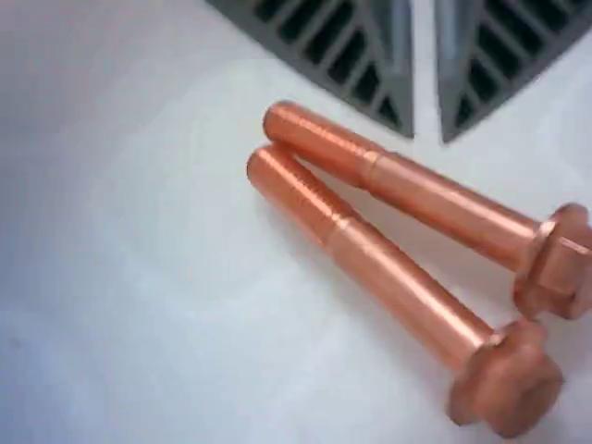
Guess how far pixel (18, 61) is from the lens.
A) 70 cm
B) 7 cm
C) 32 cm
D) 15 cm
D) 15 cm
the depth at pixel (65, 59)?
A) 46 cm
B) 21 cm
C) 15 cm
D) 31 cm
C) 15 cm
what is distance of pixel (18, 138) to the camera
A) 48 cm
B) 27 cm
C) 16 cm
C) 16 cm
